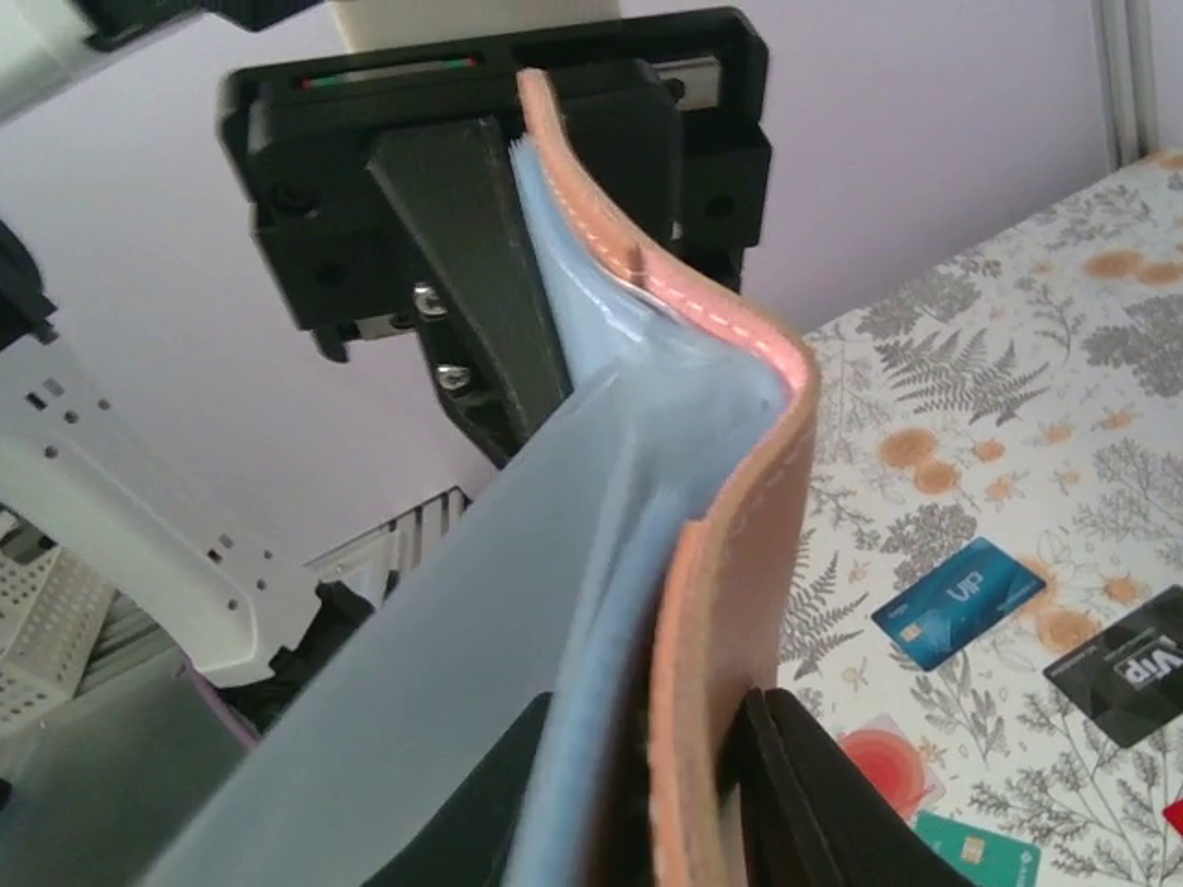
Prompt: If the black rectangular card @ (1174,651) and the blue rectangular card @ (978,586) traded places in a tray, with the blue rectangular card @ (978,586) moving to where the black rectangular card @ (1174,651) is, which way in the image would the blue rectangular card @ (978,586) move, left or right?
Response: right

Prompt: After img = np.fliplr(img), which side of the black rectangular card @ (1174,651) is the blue rectangular card @ (978,586) on, left or right?
Response: right

